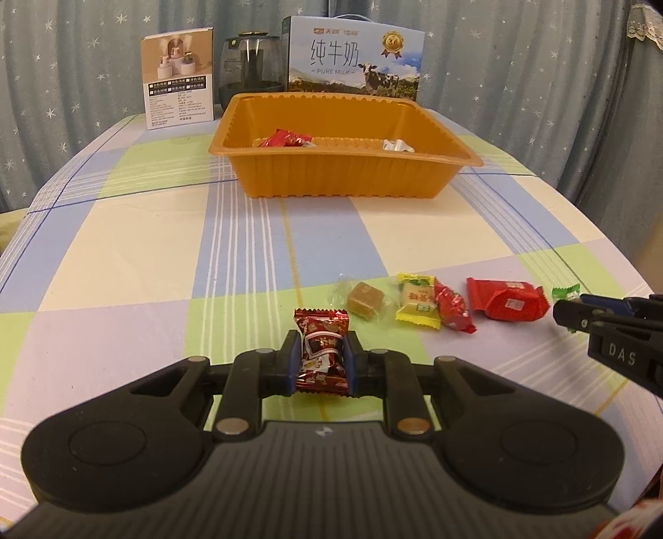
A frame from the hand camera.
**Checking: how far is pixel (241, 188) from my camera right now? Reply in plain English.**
The picture puts pixel (241, 188) at a depth of 321 millimetres.

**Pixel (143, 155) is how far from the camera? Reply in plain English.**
The range from the camera to pixel (143, 155) is 384 millimetres.

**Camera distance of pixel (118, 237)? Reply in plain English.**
Pixel (118, 237) lies at roughly 247 millimetres from the camera.

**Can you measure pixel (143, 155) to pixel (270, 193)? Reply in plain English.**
A straight line from pixel (143, 155) to pixel (270, 193) would be 247 millimetres long.

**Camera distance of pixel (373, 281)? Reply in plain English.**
Looking through the camera, pixel (373, 281) is about 232 millimetres away.

